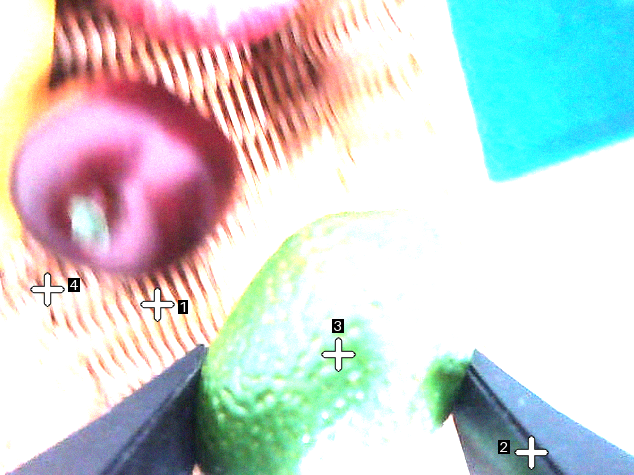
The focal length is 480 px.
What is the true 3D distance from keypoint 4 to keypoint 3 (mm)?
160

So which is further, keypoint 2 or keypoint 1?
keypoint 1

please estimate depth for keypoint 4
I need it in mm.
197

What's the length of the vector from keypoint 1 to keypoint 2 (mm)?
168

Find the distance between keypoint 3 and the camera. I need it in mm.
82

